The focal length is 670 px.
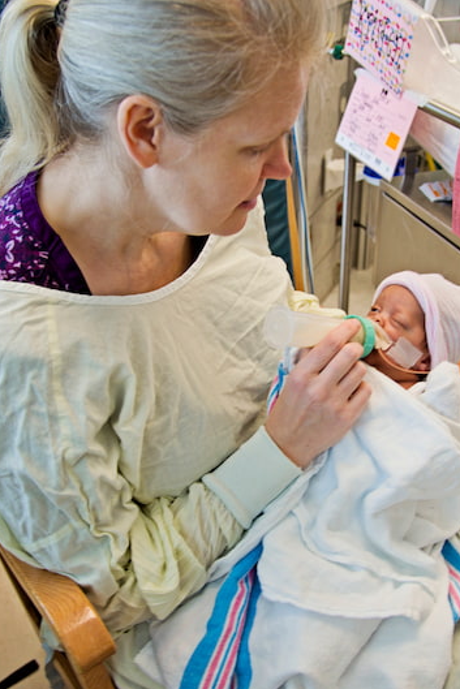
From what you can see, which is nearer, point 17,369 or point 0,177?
point 17,369

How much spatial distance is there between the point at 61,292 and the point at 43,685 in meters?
1.08

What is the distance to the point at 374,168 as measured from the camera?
167 cm

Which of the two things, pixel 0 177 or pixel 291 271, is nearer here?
pixel 0 177

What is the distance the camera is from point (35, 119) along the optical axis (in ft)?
2.87

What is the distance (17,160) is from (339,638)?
747 mm

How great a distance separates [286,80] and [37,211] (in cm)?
33

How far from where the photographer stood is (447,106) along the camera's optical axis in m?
1.45

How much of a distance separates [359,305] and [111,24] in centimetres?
202

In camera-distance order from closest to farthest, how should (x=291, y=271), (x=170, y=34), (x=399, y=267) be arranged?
1. (x=170, y=34)
2. (x=291, y=271)
3. (x=399, y=267)

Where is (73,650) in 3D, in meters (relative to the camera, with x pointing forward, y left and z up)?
(0.70, 0.16, -0.32)

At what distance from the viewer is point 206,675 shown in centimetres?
82

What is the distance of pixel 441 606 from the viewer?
84cm

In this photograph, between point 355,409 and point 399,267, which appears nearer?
point 355,409

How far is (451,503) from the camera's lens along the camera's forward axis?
932 millimetres

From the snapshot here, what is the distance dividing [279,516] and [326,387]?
0.61 ft

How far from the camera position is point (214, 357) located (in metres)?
0.97

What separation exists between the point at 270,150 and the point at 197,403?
13.7 inches

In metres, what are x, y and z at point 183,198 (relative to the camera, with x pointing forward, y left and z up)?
(0.77, 0.05, 0.17)

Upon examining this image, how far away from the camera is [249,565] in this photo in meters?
0.88

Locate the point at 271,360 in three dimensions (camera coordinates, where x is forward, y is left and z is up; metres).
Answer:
(1.04, -0.07, -0.03)

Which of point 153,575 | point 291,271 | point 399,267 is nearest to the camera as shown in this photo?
point 153,575

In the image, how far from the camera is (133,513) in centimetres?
87
